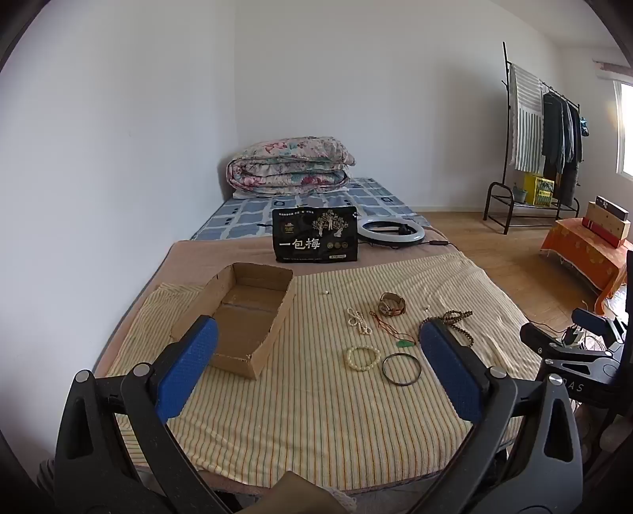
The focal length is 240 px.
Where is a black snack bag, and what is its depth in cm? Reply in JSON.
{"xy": [315, 239], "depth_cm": 68.0}
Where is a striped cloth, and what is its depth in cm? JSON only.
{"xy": [317, 415], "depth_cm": 29.8}
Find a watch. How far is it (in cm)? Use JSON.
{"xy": [392, 305], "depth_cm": 51.1}
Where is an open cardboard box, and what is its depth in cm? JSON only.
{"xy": [245, 316], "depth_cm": 48.6}
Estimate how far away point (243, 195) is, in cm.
137.6
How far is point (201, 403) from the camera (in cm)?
30.1
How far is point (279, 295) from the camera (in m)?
0.55
